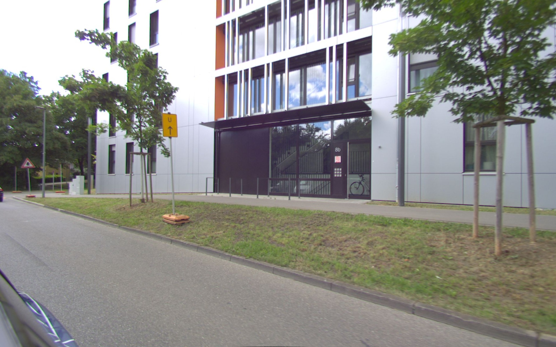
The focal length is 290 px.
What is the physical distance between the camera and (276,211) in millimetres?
7854

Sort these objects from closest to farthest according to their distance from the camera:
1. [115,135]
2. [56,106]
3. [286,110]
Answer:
[286,110]
[115,135]
[56,106]

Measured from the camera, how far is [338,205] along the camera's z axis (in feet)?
28.8

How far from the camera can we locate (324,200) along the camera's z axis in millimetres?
10182

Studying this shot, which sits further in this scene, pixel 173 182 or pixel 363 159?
pixel 173 182

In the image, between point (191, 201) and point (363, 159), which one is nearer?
point (191, 201)

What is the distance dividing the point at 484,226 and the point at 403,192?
563 centimetres

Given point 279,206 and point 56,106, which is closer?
point 279,206

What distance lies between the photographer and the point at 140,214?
9087 mm

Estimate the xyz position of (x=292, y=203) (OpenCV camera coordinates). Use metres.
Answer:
(0.60, 0.98, 9.30)

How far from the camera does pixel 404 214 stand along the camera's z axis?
6698 millimetres

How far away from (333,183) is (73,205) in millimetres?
12210

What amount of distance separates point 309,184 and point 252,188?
321 cm

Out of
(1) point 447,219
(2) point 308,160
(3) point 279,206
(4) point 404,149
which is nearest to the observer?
(1) point 447,219

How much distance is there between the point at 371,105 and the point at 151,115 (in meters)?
8.59

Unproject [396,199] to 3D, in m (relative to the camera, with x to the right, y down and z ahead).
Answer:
(4.49, 0.97, 10.61)

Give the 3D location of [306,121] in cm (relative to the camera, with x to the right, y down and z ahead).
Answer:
(151, -225, 1321)

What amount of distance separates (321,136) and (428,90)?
8970mm

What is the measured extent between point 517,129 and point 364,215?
5.95m

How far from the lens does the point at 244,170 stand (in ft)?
48.4

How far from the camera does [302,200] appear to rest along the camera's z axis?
10.5m

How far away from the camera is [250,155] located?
1452cm

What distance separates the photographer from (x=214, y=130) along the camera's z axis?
16.0 m
